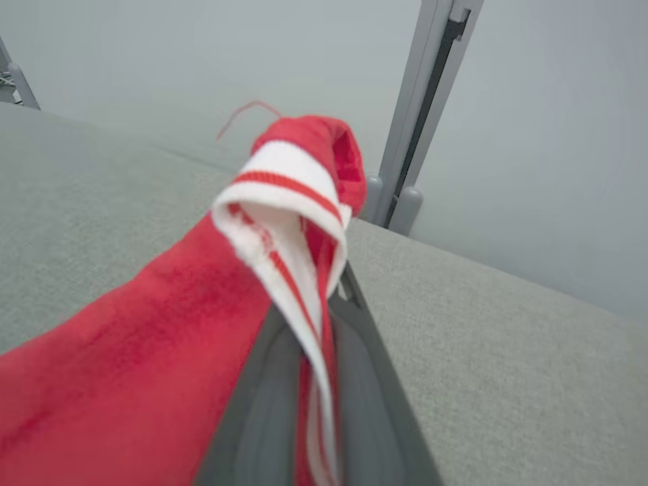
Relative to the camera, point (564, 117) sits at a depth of 16 inches.
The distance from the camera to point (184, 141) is 28 inches.
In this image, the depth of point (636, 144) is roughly 15 inches.
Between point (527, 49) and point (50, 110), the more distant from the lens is point (50, 110).
